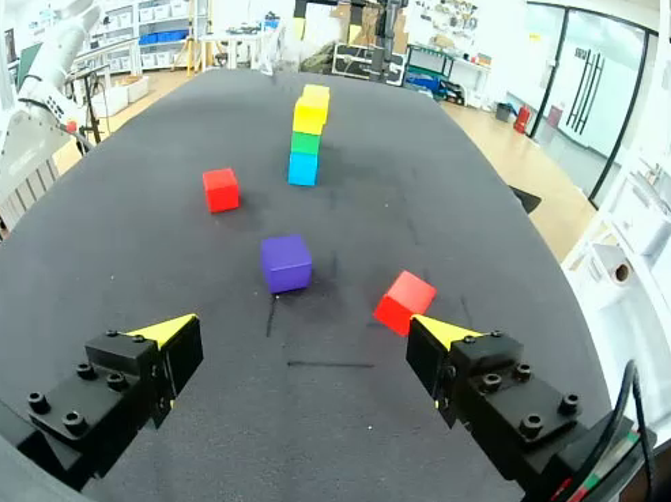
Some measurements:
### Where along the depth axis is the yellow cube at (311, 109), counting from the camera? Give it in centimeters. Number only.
27.6

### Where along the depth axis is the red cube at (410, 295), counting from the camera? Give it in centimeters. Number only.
18.3

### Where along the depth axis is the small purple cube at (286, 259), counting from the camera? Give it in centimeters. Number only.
19.8

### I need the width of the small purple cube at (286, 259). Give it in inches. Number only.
1.3

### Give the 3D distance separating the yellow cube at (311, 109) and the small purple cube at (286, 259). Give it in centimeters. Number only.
16.0

